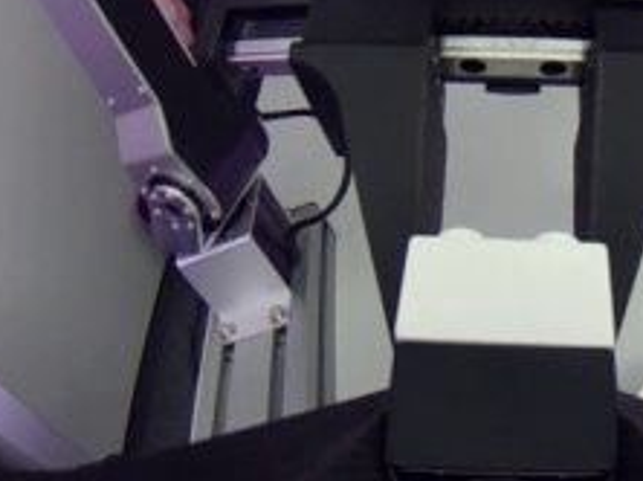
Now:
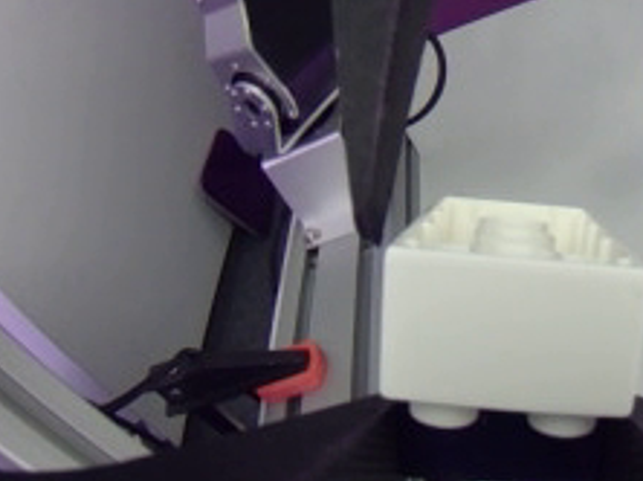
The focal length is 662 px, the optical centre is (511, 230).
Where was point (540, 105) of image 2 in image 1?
[458, 186]
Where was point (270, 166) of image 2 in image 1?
[185, 264]
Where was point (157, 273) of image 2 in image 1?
[93, 301]
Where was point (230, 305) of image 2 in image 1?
[165, 332]
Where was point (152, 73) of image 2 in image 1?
[88, 96]
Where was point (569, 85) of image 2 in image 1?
[489, 164]
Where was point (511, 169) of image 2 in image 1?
hidden
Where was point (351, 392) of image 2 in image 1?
out of view
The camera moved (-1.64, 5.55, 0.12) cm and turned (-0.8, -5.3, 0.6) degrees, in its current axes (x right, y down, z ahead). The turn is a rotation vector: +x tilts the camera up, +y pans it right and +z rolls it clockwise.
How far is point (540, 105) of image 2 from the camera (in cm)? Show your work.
Same point in image 1: (458, 186)
Lens distortion: small
Without the rotation = (458, 186) rotated by (0.8, 5.3, -0.6) degrees = (519, 177)
Parallax in y = 177 - 105 = 72 px
Pixels from centre = 177 - 230 = -53 px
Depth = (focal length · move down - pixels from centre · move ahead) / parallax = (662 · 5.55 - (-53) · 0.12) / 72 = (3674.1 - (-6.36)) / 72 = 3680.46 / 72 = 51.1 cm
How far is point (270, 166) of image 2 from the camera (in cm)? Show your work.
Same point in image 1: (185, 264)
Lens distortion: too large to triangulate
Depth by eye ≈ 39.0 cm
